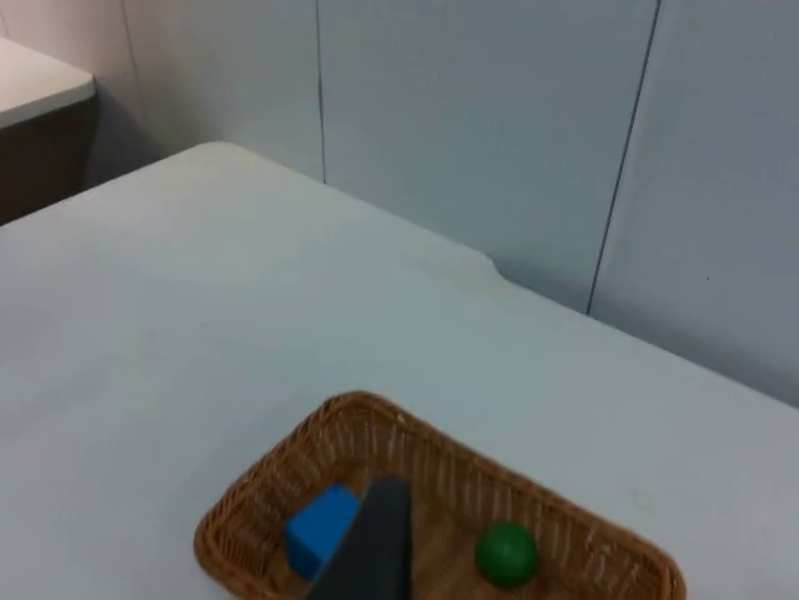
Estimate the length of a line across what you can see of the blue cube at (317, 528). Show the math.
Real size ≈ 6.5 cm
Edge pixels: (289, 564), (347, 490)
Size in pixels = sqrt((347 - 289)^2 + (564 - 490)^2) = 94 px
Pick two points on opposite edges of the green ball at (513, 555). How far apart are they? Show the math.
Real size ≈ 4.3 cm
Edge pixels: (476, 555), (537, 555)
Size in pixels = 537 - 476 = 61 px
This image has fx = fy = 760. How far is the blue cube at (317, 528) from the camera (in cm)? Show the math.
Distance from the camera = focal length * real size / size in pixels = 760 * 6.5 / 94 = 52.6 cm
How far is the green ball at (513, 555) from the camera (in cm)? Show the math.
Distance from the camera = focal length * real size / size in pixels = 760 * 4.3 / 61 = 53.6 cm
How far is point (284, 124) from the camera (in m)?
1.026
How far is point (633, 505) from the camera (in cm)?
62.0
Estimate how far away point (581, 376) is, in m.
0.742
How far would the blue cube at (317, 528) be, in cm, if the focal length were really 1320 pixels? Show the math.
Distance from the camera = focal length * real size / size in pixels = 1320 * 6.5 / 94 = 91.3 cm
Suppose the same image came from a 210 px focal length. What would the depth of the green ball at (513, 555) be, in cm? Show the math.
Distance from the camera = focal length * real size / size in pixels = 210 * 4.3 / 61 = 14.8 cm
